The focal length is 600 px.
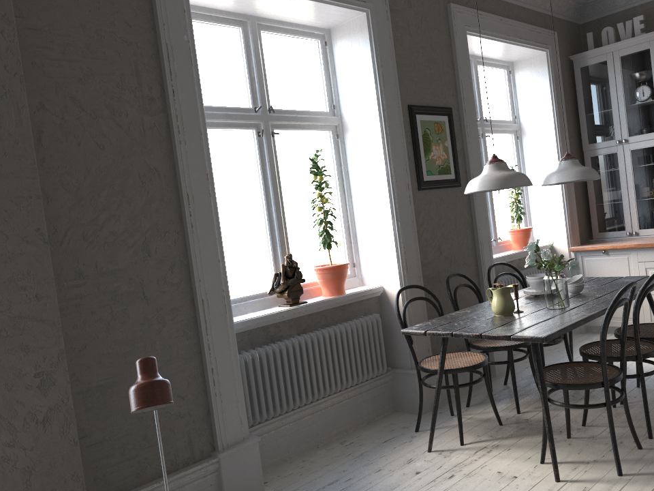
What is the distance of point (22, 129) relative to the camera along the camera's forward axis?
2429 mm

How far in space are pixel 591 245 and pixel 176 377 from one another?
425 cm

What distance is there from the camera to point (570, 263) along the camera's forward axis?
331 centimetres

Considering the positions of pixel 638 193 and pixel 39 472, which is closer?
pixel 39 472

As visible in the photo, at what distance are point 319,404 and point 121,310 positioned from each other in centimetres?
150

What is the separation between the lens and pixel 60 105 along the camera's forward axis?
8.94 ft

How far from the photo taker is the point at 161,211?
9.87ft

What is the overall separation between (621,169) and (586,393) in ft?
10.1

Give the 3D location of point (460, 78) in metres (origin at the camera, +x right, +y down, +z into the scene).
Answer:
(1.05, -1.31, 4.69)

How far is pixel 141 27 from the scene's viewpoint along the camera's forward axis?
3.00 metres

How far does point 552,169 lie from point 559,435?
314 centimetres

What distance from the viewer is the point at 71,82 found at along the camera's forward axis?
2760mm

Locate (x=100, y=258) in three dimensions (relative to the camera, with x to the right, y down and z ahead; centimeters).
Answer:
(-102, 6, 280)

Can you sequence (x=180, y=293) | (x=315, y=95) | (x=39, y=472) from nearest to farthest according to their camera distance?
(x=39, y=472) → (x=180, y=293) → (x=315, y=95)

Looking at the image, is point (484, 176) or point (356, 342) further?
point (356, 342)

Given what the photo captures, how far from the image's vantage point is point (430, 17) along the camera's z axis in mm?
4538

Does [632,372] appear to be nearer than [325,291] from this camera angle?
No

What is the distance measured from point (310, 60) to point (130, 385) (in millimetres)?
7072

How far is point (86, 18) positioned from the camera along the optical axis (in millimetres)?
2822

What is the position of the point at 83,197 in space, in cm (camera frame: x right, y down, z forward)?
(-109, -21, 277)

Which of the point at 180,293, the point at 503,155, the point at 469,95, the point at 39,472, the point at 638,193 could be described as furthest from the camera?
the point at 503,155

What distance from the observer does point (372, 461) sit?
3.46 metres

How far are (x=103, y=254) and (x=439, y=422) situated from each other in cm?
237
